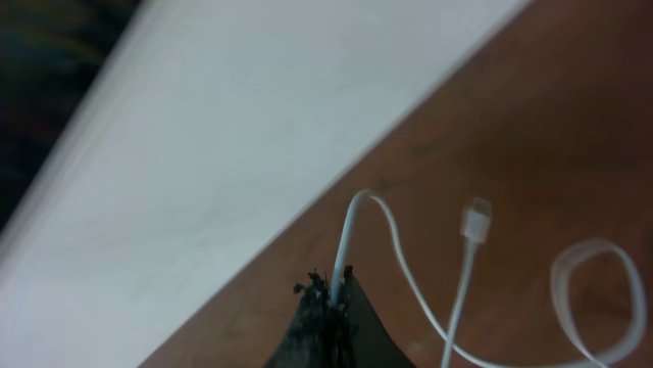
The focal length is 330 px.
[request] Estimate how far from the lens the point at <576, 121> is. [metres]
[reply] ~0.373 m
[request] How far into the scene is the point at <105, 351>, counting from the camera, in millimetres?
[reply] ~772 mm
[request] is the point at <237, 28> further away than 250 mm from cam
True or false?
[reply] true
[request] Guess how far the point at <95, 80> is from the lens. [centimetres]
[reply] ~42.1 cm
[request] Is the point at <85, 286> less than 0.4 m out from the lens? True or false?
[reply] false
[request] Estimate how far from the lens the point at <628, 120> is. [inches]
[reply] ~13.4 in
